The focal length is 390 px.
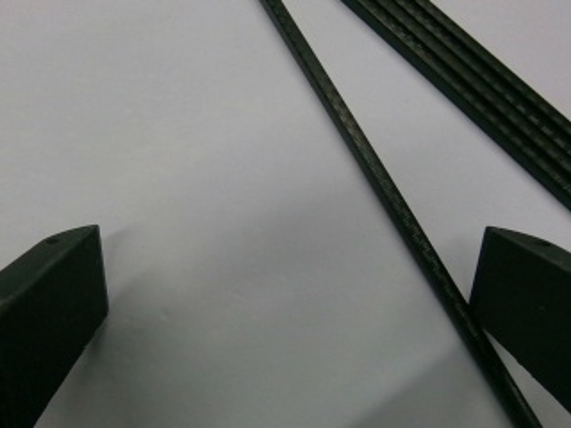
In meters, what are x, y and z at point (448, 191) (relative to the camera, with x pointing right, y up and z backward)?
(0.047, 0.007, -0.117)

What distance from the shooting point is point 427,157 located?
0.398 feet

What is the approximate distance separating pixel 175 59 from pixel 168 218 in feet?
0.198

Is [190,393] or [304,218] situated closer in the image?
[190,393]

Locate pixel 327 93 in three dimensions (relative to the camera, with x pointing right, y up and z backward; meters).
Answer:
(0.013, 0.039, -0.128)

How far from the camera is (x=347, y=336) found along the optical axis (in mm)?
99

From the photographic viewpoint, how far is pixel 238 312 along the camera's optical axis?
0.099m

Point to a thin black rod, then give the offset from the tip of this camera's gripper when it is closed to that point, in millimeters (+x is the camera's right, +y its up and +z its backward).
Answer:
(373, 168), offset (26, 21, -4)

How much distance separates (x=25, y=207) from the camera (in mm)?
106

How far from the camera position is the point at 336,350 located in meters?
0.097

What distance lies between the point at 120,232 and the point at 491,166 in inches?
4.37

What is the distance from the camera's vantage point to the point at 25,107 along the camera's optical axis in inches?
4.76

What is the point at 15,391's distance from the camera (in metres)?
0.054

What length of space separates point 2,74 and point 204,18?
74 millimetres

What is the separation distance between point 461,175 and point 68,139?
0.121 metres

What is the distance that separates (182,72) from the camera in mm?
130

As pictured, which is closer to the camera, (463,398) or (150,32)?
(463,398)

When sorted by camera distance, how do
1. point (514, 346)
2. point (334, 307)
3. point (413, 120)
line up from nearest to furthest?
1. point (514, 346)
2. point (334, 307)
3. point (413, 120)
